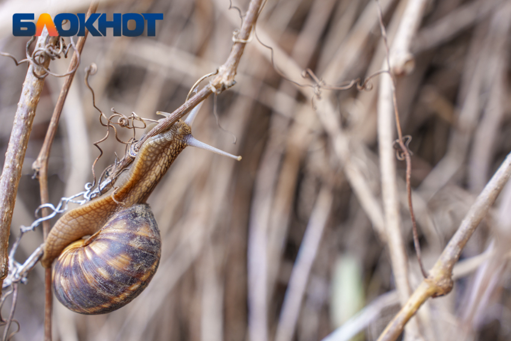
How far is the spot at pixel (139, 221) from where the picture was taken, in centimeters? The camera is 8.7 cm from the spot at pixel (139, 221).
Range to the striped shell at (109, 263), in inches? I'd say 3.2 in.
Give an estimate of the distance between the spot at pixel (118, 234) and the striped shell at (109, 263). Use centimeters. The distance is about 0.7 cm.
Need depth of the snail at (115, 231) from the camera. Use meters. Roughly 0.085 m from the viewpoint.
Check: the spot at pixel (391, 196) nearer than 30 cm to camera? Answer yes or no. Yes
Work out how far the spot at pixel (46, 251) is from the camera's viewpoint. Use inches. Close to 3.7 in.
